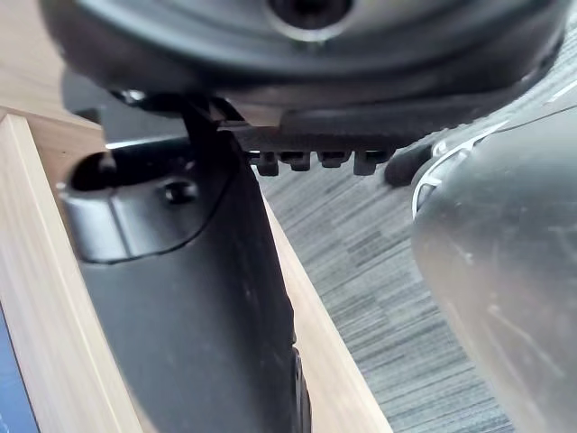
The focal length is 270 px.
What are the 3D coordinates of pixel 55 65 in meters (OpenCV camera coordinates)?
(-0.264, -0.174, 0.294)

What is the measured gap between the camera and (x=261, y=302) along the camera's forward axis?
6.1 centimetres

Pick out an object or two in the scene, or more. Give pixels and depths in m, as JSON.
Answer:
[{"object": "thumbs", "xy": [181, 299], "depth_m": 0.049}]

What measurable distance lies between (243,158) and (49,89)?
1.292ft

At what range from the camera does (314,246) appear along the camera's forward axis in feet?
2.268

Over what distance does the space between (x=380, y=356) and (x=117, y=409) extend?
550mm

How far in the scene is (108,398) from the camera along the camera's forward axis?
10.16 inches

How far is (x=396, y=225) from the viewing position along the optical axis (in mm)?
609

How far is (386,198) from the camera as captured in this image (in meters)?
0.614

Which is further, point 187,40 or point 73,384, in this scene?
point 73,384

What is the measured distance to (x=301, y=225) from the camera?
27.67 inches

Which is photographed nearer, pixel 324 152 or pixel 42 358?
pixel 324 152

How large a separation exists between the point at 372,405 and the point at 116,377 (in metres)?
0.585

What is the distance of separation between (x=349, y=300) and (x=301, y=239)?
0.190 meters

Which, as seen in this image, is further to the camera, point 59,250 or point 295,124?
point 59,250

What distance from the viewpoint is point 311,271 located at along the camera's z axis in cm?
69.9

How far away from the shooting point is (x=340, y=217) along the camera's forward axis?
66.1 cm

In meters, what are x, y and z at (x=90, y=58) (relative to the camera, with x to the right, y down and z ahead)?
(-0.033, -0.027, 0.044)
